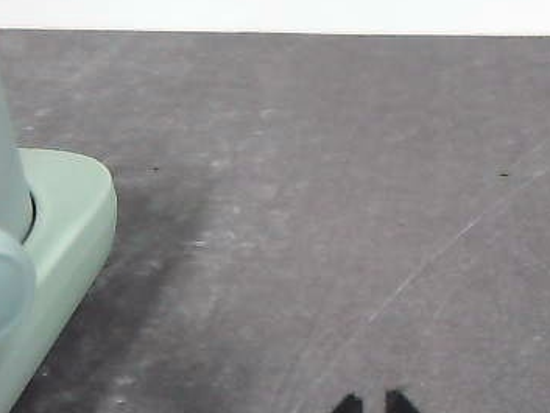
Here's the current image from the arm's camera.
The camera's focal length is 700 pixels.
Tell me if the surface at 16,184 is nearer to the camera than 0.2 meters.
no
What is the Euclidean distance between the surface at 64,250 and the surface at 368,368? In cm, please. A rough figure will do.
13 centimeters or so.
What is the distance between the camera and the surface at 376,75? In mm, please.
The depth is 601 millimeters.
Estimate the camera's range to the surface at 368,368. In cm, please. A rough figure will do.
30 centimeters or so.
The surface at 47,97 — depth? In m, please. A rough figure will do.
About 0.59 meters from the camera.
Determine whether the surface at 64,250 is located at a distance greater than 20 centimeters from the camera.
yes
